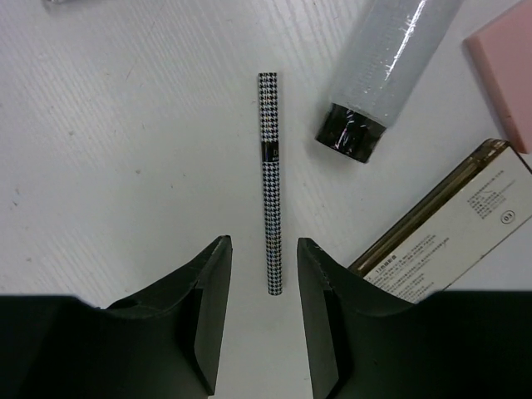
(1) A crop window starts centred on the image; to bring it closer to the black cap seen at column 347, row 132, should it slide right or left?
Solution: right
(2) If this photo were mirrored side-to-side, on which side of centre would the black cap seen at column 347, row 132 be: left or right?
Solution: left
